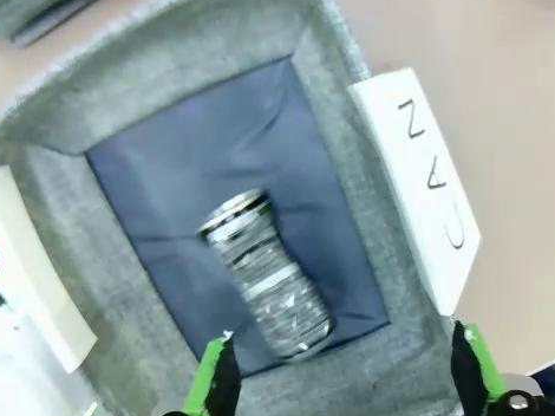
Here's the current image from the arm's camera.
Looking through the camera, the dark can near (269,279) is about 0.271 m away.
The width across the dark can near (269,279) works out to 0.042 m.
In this image, the depth of the basket near (339,50) is roughly 0.188 m.
